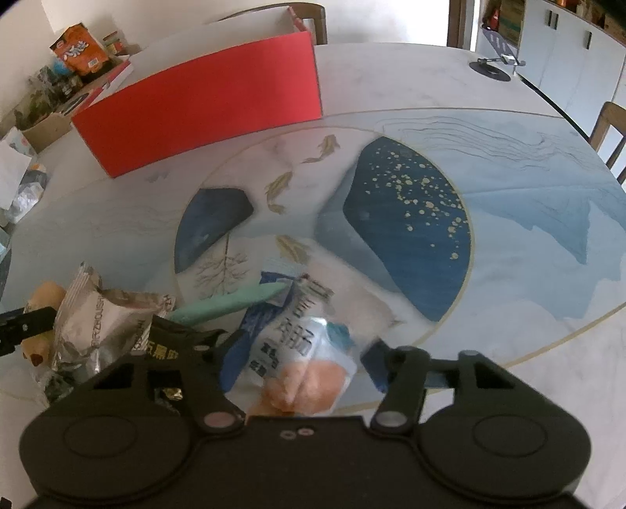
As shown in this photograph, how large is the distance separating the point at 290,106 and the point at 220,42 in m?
0.23

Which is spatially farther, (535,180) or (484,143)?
(484,143)

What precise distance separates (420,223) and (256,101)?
0.663ft

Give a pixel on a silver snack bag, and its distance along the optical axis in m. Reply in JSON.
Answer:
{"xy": [106, 325], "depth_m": 0.163}

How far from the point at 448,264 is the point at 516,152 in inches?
7.52

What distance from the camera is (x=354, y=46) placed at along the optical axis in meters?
0.43

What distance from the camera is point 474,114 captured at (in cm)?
28.3

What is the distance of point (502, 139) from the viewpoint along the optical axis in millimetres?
255

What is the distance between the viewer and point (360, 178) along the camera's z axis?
9.50 inches

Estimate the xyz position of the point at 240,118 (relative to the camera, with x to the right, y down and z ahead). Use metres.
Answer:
(-0.071, -0.161, 0.277)

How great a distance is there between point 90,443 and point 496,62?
70.4 centimetres

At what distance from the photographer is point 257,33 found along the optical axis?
0.34m

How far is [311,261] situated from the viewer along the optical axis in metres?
0.21

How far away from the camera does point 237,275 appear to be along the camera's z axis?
20.7 cm

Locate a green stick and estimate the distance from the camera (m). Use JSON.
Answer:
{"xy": [231, 305], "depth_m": 0.174}

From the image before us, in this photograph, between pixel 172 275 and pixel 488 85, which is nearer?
pixel 172 275

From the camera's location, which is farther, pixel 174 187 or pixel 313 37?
pixel 313 37

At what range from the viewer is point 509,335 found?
15.8 centimetres

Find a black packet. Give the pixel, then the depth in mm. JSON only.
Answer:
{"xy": [164, 349], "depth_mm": 148}

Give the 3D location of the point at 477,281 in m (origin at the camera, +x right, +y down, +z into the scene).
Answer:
(0.120, 0.009, 0.180)
